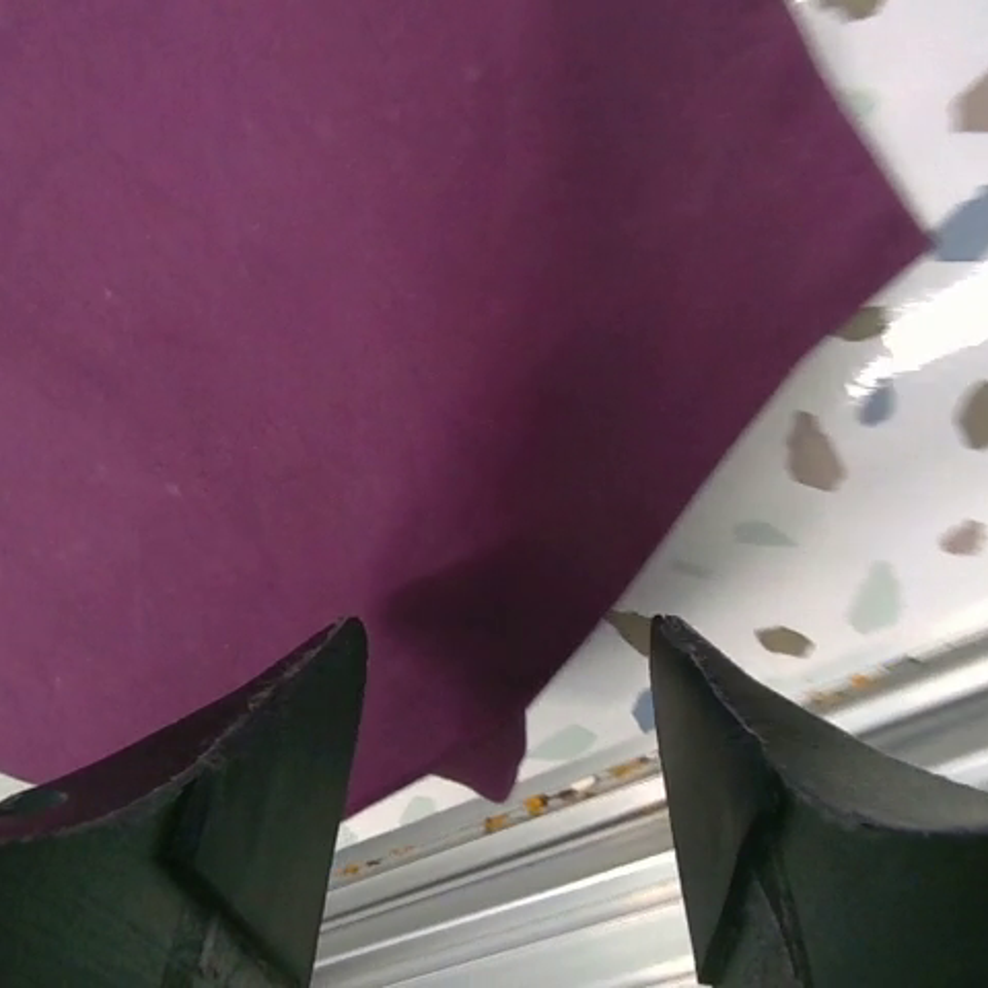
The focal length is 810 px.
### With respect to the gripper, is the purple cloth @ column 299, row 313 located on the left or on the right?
From what I can see, left.

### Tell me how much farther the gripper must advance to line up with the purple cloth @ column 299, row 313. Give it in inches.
That'd be 3.2 in.

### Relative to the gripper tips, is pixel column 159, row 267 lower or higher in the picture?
Pixel column 159, row 267 is higher in the picture.

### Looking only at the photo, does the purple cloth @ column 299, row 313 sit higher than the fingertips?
Yes.

